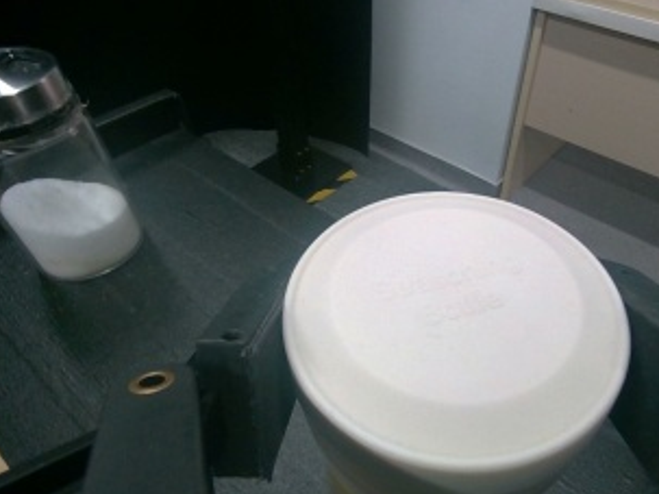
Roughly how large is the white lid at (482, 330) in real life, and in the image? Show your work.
Actual span ≈ 5.8 cm
Endpoints: (286, 330), (627, 330)
Span in pixels = 627 - 286 = 341 px
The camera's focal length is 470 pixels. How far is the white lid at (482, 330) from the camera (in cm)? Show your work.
Distance from the camera = focal length · actual span / span in pixels = 470 · 5.8 / 341 = 8.0 cm
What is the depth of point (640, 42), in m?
1.206
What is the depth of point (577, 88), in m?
1.387
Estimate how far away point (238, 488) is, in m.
0.379
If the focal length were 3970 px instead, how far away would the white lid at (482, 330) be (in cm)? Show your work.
Distance from the camera = focal length · actual span / span in pixels = 3970 · 5.8 / 341 = 67.5 cm
